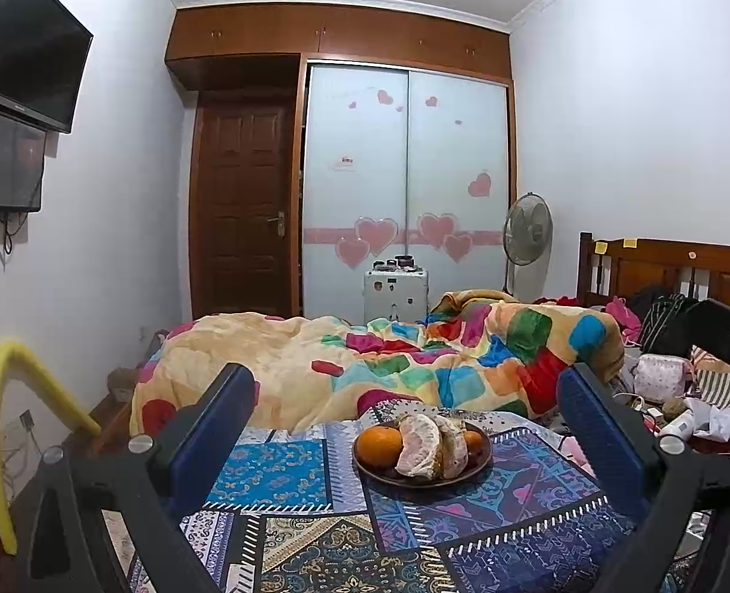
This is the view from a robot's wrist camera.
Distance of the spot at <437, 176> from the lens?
about 2.33 metres
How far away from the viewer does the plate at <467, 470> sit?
about 0.43 metres
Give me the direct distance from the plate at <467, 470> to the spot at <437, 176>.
about 2.19 metres
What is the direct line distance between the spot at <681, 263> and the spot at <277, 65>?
about 2.69 metres
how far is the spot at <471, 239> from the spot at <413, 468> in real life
about 2.22 metres
